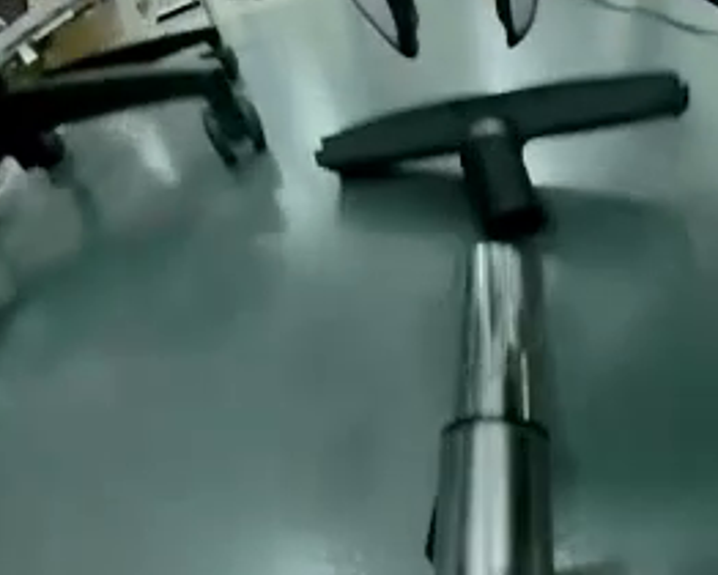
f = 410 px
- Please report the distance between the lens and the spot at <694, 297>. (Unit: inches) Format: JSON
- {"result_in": 7.3}
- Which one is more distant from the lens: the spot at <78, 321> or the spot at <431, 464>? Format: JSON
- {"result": "spot at <78, 321>"}
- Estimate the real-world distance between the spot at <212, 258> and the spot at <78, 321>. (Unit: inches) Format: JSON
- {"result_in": 5.2}
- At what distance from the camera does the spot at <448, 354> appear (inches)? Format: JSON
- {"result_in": 8.0}
